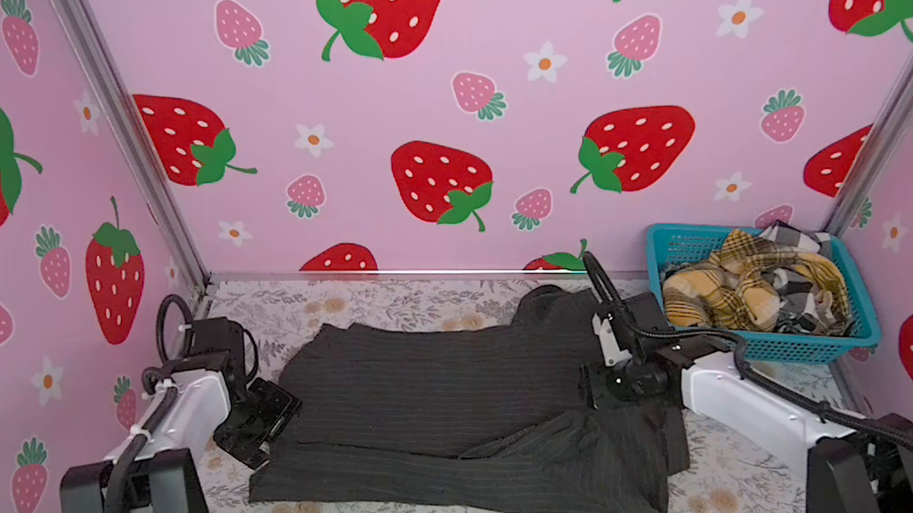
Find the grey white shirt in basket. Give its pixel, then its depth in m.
(803, 309), 1.005 m
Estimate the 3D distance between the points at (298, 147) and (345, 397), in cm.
42.1
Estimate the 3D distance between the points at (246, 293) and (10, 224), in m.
0.467
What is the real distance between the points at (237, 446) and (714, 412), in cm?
59.1
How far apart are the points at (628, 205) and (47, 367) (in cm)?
93.1
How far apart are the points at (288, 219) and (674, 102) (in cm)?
69.3
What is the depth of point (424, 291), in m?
1.214
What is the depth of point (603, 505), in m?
0.877
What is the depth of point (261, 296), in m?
1.206
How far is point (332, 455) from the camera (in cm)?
98.1
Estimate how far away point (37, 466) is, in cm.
81.4
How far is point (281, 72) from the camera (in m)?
0.963
